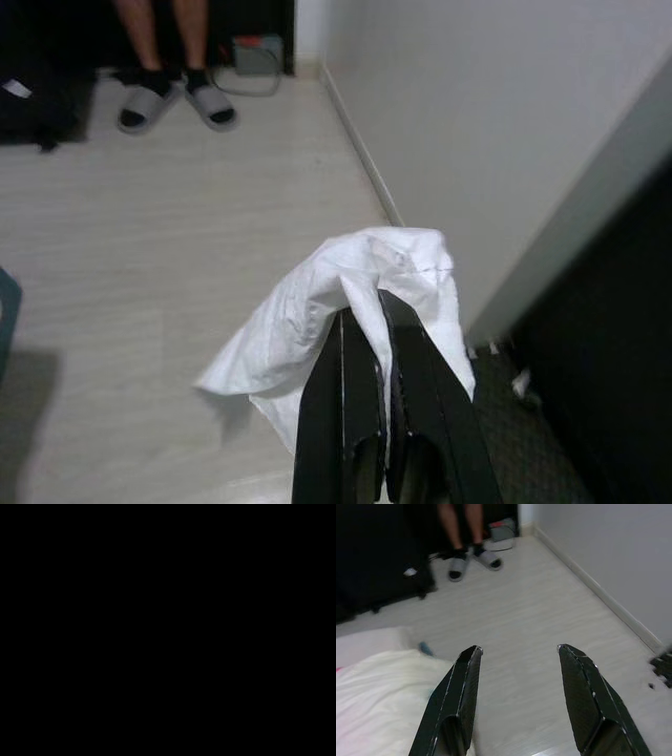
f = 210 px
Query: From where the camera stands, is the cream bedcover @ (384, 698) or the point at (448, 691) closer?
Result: The point at (448, 691)
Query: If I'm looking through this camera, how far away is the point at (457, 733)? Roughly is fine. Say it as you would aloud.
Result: Seven centimetres
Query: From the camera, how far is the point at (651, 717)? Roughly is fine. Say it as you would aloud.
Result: Eighty centimetres
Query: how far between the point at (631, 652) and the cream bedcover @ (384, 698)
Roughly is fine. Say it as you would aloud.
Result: Ninety-five centimetres
